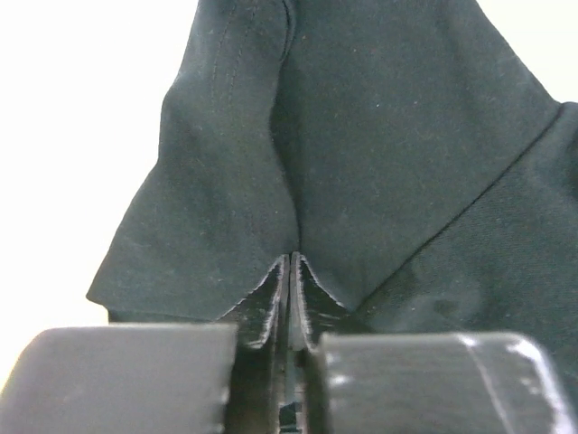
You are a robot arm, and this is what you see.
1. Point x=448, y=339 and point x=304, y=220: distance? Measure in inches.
About 4.3 in
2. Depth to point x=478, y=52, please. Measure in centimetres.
About 9.3 cm
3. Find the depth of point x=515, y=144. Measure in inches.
About 3.9 in
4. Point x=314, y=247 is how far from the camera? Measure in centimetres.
About 14.3 cm
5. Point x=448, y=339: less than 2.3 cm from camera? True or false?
False
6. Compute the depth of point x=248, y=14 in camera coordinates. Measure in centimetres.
About 12.0 cm
